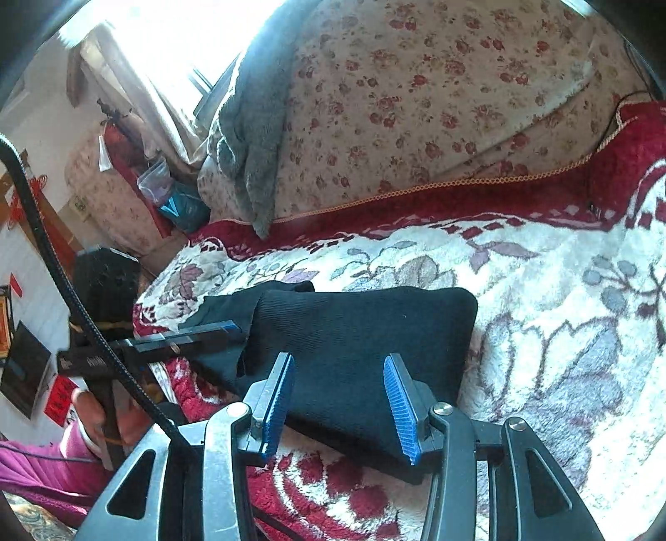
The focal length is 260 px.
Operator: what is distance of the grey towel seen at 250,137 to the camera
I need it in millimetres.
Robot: 574
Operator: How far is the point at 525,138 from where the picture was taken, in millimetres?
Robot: 241
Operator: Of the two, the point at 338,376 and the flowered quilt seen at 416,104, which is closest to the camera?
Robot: point at 338,376
